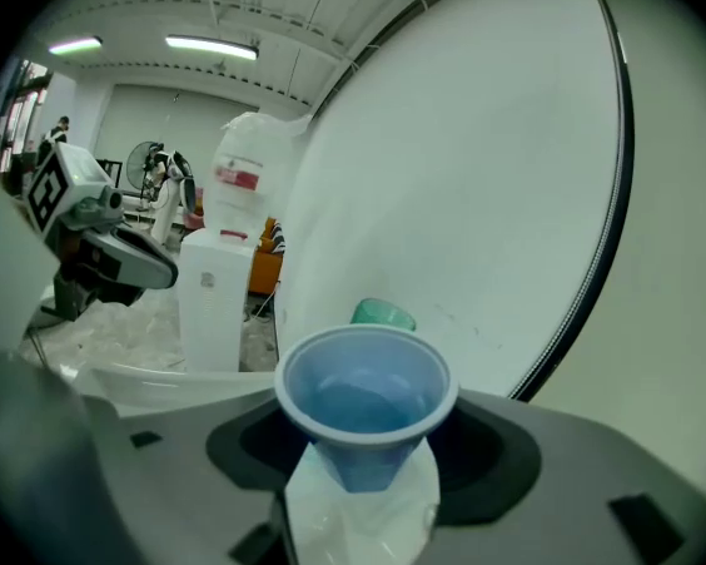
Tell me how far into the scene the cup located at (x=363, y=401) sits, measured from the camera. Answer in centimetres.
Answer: 9.9 centimetres
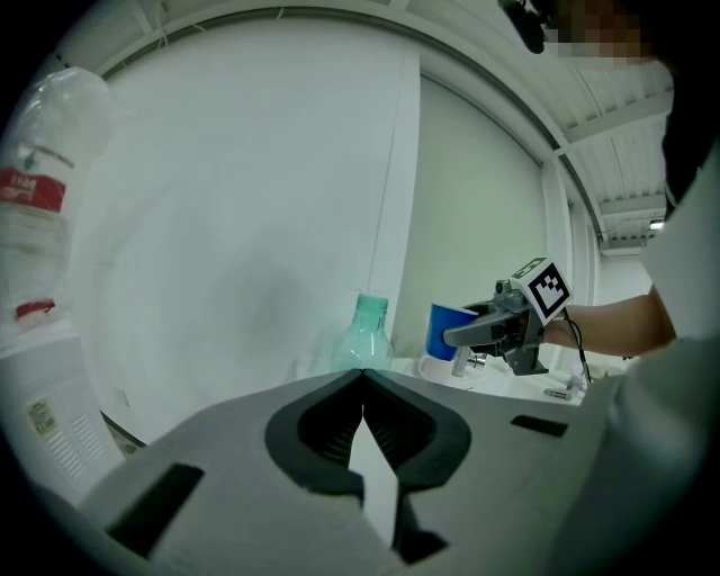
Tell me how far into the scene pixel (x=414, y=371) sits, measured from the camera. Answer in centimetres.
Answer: 46.6 centimetres
